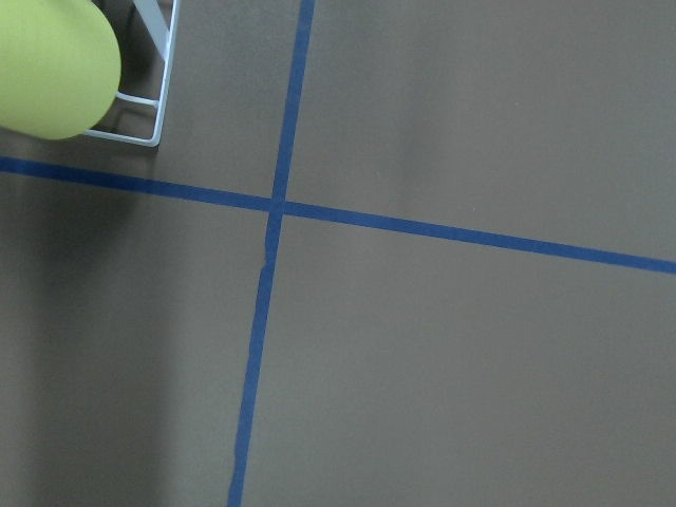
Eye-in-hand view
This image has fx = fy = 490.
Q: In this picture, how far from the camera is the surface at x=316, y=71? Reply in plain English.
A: The estimated depth of the surface at x=316, y=71 from the camera is 14.0 in.
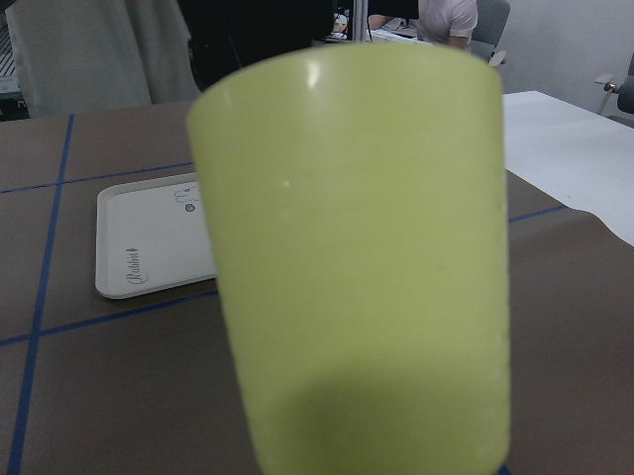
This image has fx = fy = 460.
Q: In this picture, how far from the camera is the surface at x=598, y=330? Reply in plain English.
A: The estimated depth of the surface at x=598, y=330 from the camera is 21.0 in.
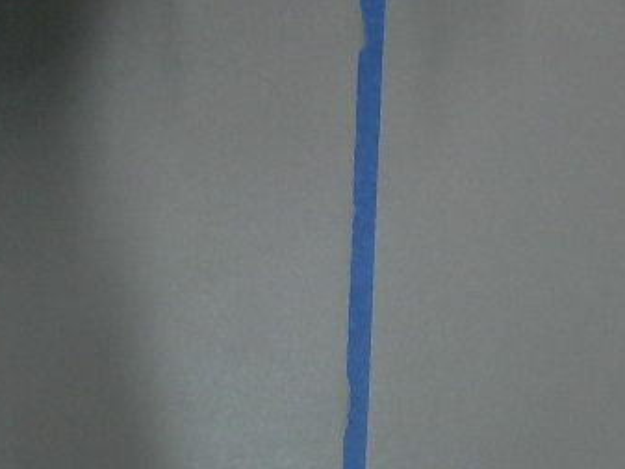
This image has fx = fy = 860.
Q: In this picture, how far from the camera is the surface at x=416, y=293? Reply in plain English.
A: The estimated depth of the surface at x=416, y=293 from the camera is 14.1 in.
